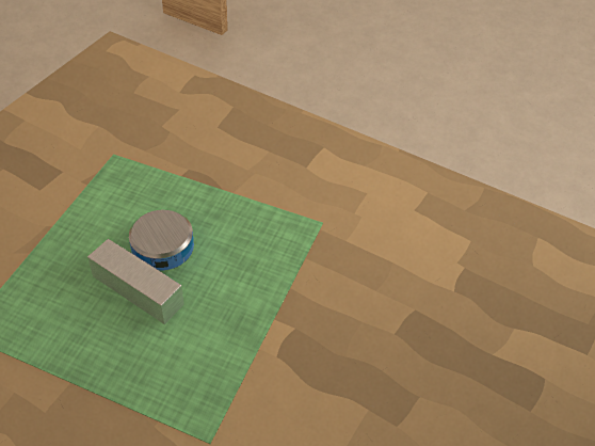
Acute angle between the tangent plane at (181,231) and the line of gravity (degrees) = 90
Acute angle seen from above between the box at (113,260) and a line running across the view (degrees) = 34
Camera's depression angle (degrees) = 49
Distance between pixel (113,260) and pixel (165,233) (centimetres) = 8.1
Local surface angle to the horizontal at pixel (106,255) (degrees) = 0
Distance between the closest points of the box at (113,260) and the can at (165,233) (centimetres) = 1.2
